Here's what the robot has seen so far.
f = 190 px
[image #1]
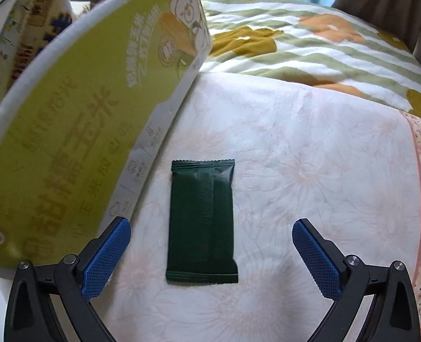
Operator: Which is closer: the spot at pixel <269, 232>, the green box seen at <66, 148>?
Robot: The green box seen at <66, 148>.
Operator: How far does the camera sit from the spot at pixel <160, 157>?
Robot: 6.7 inches.
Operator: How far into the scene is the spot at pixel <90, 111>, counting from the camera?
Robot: 3.3 inches.
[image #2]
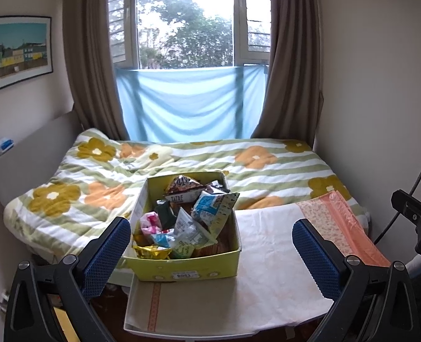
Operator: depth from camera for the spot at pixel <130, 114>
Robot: 64.3 inches.
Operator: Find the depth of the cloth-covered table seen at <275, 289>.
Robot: 15.3 inches.
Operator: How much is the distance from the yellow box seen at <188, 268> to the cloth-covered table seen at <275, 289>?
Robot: 8.8 inches.
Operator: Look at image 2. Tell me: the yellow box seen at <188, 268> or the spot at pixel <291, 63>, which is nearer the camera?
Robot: The yellow box seen at <188, 268>.
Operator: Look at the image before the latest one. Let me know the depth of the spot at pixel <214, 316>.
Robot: 4.3 inches.
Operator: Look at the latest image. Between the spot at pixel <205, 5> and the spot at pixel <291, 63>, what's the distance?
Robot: 35.4 inches.
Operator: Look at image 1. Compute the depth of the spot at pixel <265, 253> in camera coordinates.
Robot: 4.8 inches.
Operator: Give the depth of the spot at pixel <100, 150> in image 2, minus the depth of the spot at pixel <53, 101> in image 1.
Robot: 47.0 inches.
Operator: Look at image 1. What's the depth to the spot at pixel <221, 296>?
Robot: 4.5 inches.
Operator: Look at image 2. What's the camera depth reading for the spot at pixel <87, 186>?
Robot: 37.2 inches.
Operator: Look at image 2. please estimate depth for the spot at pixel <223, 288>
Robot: 15.9 inches.
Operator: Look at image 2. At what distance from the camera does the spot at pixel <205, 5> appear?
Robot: 47.4 inches.
